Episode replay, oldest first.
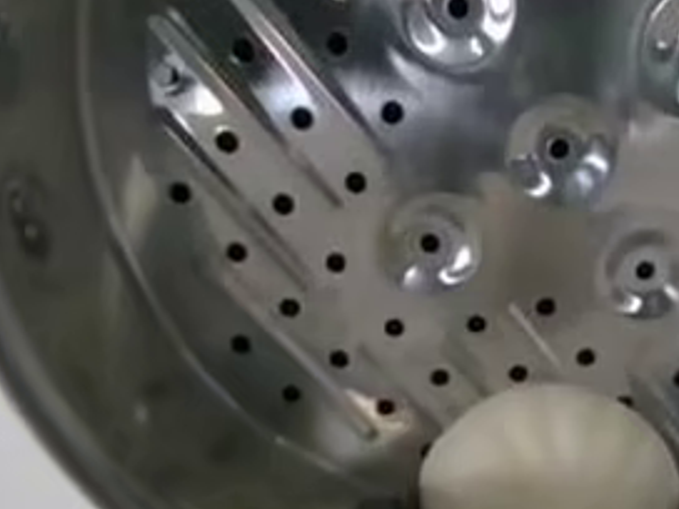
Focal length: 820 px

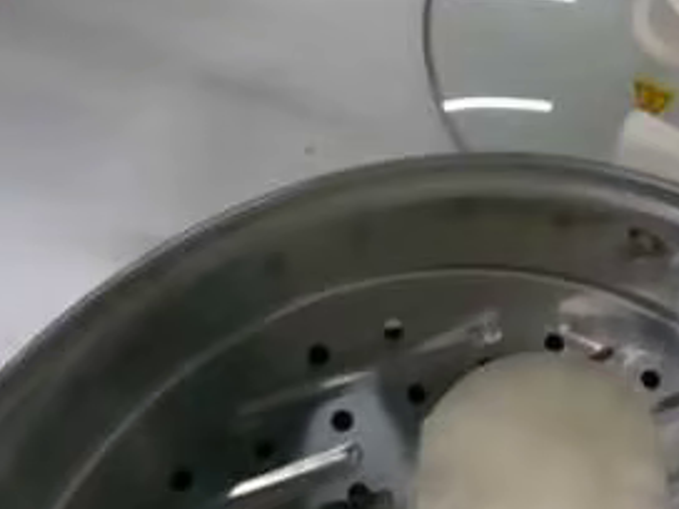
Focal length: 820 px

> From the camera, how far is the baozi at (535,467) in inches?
8.2 inches
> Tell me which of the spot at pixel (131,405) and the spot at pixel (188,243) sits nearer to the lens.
the spot at pixel (188,243)
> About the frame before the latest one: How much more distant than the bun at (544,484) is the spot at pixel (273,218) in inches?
2.7 inches
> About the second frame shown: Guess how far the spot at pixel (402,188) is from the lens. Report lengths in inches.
8.2 inches
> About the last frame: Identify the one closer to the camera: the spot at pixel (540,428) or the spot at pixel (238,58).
the spot at pixel (540,428)
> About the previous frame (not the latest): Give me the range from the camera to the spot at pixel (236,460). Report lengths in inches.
11.2 inches
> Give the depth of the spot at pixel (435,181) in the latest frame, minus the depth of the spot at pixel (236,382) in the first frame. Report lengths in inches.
-3.4 inches
